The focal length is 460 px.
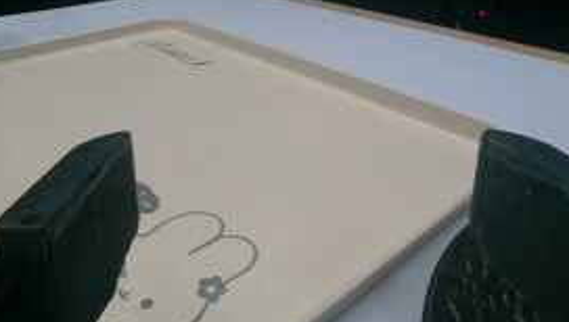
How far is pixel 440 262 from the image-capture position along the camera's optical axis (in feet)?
0.528

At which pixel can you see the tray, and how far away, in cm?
(30, 118), 29.3 cm

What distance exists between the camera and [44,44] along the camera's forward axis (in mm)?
399

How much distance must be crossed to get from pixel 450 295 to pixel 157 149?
0.569 feet

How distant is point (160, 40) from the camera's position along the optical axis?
43.7 cm

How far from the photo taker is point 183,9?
21.92 inches

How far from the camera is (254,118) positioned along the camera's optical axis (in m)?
0.290

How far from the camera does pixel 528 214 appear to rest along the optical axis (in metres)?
0.081

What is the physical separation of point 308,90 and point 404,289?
18.3 centimetres

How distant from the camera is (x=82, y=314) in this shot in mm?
73

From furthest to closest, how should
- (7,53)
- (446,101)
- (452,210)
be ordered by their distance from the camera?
(7,53)
(446,101)
(452,210)

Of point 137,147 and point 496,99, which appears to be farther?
point 496,99

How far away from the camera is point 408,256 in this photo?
7.49 inches

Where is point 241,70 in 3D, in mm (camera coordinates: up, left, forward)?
(74, 35, 364)

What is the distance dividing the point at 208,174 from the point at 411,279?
0.364 ft

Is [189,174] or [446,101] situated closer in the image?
[189,174]

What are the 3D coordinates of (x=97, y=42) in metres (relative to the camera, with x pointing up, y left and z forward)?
(0.116, 0.183, 0.428)

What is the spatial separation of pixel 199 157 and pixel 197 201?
0.130 ft
